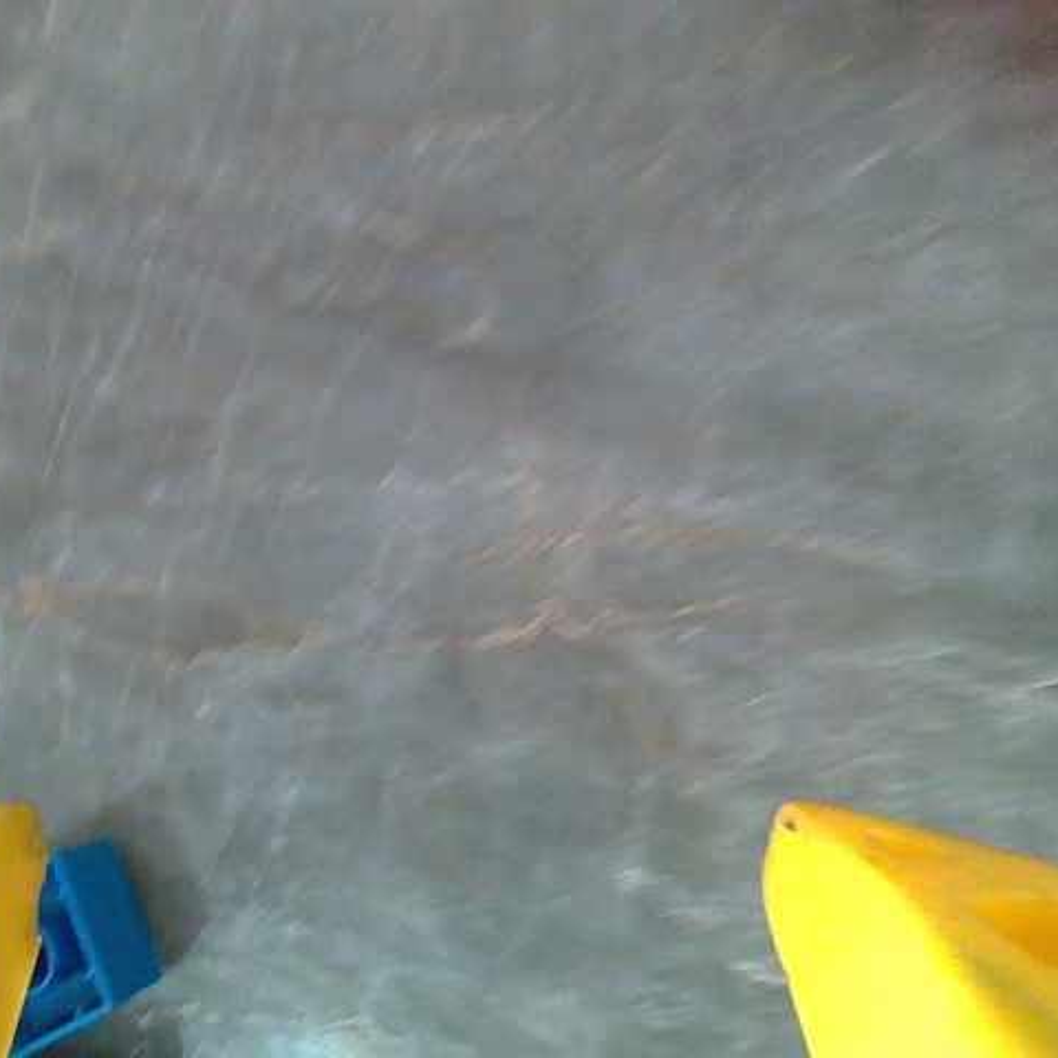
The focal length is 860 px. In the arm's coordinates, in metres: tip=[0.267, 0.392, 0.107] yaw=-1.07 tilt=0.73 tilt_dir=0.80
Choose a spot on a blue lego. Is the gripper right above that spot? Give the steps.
Blue lego: pixel (98, 959)
Spot straight below the gripper: (518, 791)
Gap right in the image ≈ -0.081 m
Gap up in the image ≈ -0.032 m
Image right, in the arm's axes = (cos(yaw), sin(yaw)) = (cos(-1.07), sin(-1.07)) = (0.480, -0.877)
Image up, in the arm's axes = (-sin(yaw), cos(yaw)) = (0.877, 0.480)
Move = gap right * image right + gap up * image up = -0.081 * (0.480, -0.877) + (-0.032) * (0.877, 0.480) = (-0.067, 0.056) m
Target = tip + move = (0.267, 0.392) + (-0.067, 0.056) = (0.200, 0.448) m
Length of the move = sqrt((-0.067)^2 + 0.056^2) = 0.087 m
Lined up (within 0.02 m)? 0.087 >= 0.02, so no
